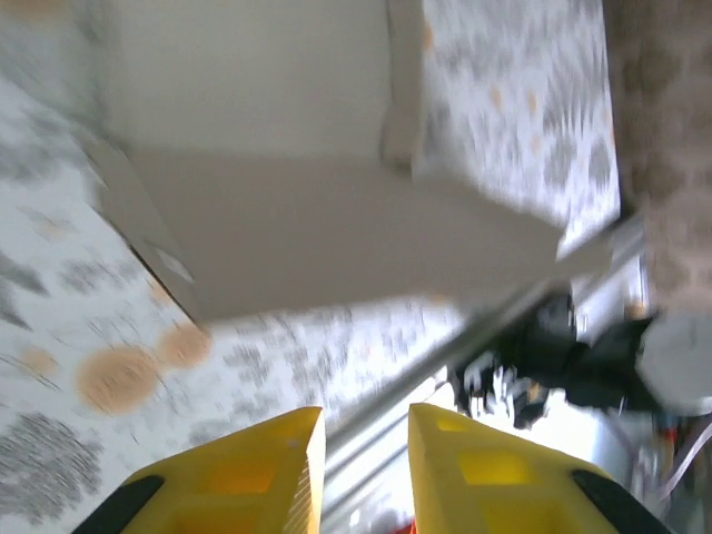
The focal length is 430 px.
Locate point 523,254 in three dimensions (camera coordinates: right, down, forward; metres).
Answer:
(0.089, -0.007, 0.234)

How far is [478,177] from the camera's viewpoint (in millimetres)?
411

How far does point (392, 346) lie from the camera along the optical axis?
14.57 inches

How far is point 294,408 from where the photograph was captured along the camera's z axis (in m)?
0.321

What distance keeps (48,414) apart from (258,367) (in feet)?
0.394

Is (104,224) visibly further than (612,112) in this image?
No

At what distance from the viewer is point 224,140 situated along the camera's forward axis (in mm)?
270

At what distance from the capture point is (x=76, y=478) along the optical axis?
242mm

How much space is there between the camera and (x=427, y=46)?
357mm

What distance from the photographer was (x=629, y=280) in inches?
24.34

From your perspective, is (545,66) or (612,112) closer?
(545,66)

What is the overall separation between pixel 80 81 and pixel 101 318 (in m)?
0.127

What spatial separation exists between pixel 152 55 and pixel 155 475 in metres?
0.247

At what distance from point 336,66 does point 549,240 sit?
19.0 centimetres

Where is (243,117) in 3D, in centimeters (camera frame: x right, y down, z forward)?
(-7.4, -9.6, 27.5)

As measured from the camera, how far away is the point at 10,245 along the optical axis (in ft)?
0.702

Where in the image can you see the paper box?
(323, 239)

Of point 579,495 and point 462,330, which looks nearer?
point 579,495
